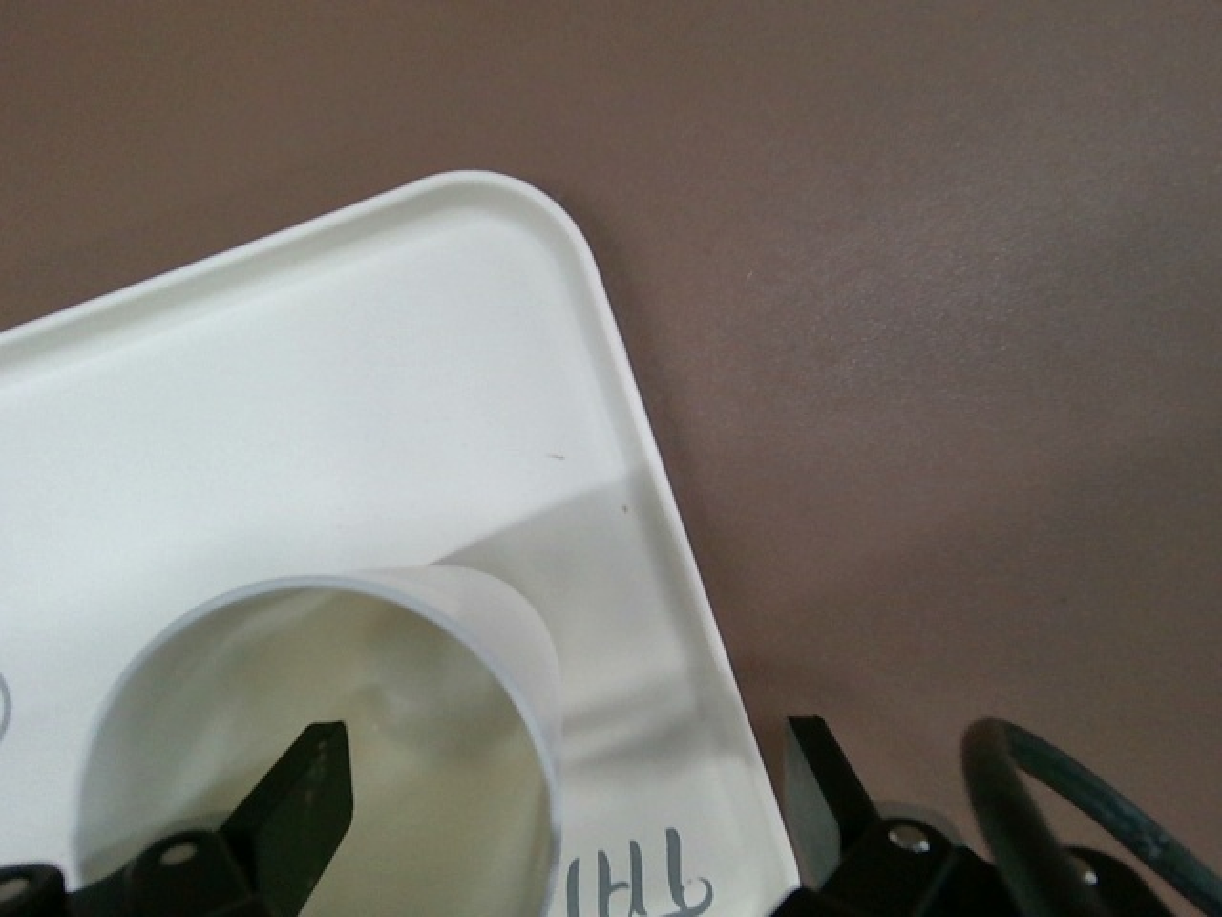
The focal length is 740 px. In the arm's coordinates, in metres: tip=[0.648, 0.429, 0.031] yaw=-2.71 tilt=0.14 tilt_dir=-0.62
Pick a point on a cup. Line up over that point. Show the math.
Cup: pixel (430, 658)
Where the gripper would land: (574, 711)
Offset right in the picture: about -0.039 m
Offset up in the picture: about 0.009 m
Picture right, in the arm's axes = (cos(yaw), sin(yaw)) = (cos(-2.71), sin(-2.71)) = (-0.908, -0.418)
Picture up, in the arm's axes = (-sin(yaw), cos(yaw)) = (0.418, -0.908)
Move = offset right * picture right + offset up * picture up = -0.039 * (-0.908, -0.418) + 0.009 * (0.418, -0.908) = (0.039, 0.008) m
New position = tip + move = (0.648, 0.429) + (0.039, 0.008) = (0.687, 0.437) m
Distance to move = sqrt(0.039^2 + 0.008^2) = 0.040 m
Lined up to begin with (within 0.02 m)? 0.040 >= 0.02, so no
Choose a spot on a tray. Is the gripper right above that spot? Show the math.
Tray: pixel (388, 383)
Where the gripper would land: (574, 711)
Offset right in the picture: about -0.050 m
Offset up in the picture: about 0.081 m
Picture right, in the arm's axes = (cos(yaw), sin(yaw)) = (cos(-2.71), sin(-2.71)) = (-0.908, -0.418)
Picture up, in the arm's axes = (-sin(yaw), cos(yaw)) = (0.418, -0.908)
Move = offset right * picture right + offset up * picture up = -0.050 * (-0.908, -0.418) + 0.081 * (0.418, -0.908) = (0.079, -0.053) m
New position = tip + move = (0.648, 0.429) + (0.079, -0.053) = (0.727, 0.376) m
Distance to move = sqrt(0.079^2 + (-0.053)^2) = 0.095 m
Lined up (within 0.02 m)? 0.095 >= 0.02, so no
